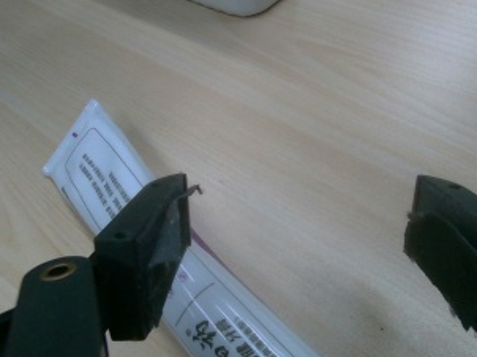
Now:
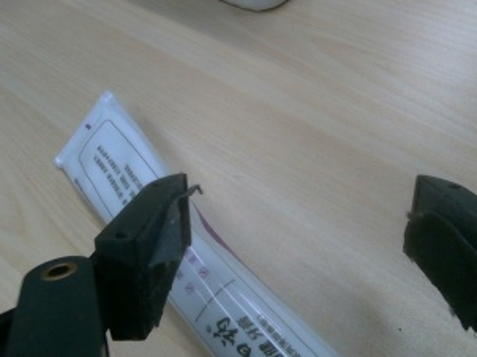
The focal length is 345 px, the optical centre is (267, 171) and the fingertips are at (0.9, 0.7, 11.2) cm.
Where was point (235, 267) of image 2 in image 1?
[215, 270]
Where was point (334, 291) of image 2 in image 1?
[316, 292]
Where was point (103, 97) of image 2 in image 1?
[89, 105]
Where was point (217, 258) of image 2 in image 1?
[197, 262]
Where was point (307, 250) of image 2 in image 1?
[290, 252]
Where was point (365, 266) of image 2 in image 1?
[348, 266]
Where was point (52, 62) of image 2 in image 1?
[42, 72]
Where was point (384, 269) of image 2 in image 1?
[367, 269]
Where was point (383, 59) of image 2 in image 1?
[366, 61]
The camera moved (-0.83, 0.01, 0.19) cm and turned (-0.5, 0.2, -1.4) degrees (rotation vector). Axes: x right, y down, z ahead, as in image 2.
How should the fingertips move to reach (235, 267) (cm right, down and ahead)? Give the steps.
Match in image 1: (215, 270)
Lens distortion: small
With the camera's turn undone = (215, 270) rotated by (0.5, -0.2, 1.4) degrees = (212, 265)
Disparity in x = 212 - 235 = -23 px
Pixels from centre = 212 - 267 = -55 px
Depth = (focal length × move right - pixels from centre × move ahead) / disparity = (345 × (-0.83) - (-55) × 0.19) / (-23) = (-286.35 - (-10.45)) / (-23) = -275.9 / (-23) = 12.0 cm
Right of the camera = (x - centre x) × depth / focal length = (235 - 267) × 12.0 / 345 = -1.1 cm
Down from the camera = (y - centre y) × depth / focal length = (267 - 171) × 12.0 / 345 = 3.3 cm
From the fingertips = (right, down, depth) - fingertips = (-1.1, 3.3, 12.0) - (0.9, 0.7, 11.2) = (-2.0, 2.6, 0.8) cm
Between the fingers? no
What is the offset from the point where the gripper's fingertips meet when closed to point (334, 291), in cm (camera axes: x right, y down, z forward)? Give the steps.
Match in image 1: (316, 292)
Lens distortion: small
With the camera's turn undone = (316, 292) rotated by (0.5, -0.2, 1.4) degrees = (312, 290)
Disparity in x = 312 - 334 = -22 px
Pixels from centre = 312 - 267 = 45 px
Depth = (focal length × move right - pixels from centre × move ahead) / disparity = (345 × (-0.83) - 45 × 0.19) / (-22) = (-286.35 - 8.55) / (-22) = -294.9 / (-22) = 13.4 cm
Right of the camera = (x - centre x) × depth / focal length = (334 - 267) × 13.4 / 345 = 2.6 cm
Down from the camera = (y - centre y) × depth / focal length = (291 - 171) × 13.4 / 345 = 4.7 cm
From the fingertips = (right, down, depth) - fingertips = (2.6, 4.7, 13.4) - (0.9, 0.7, 11.2) = (1.7, 4.0, 2.2) cm
Between the fingers? no
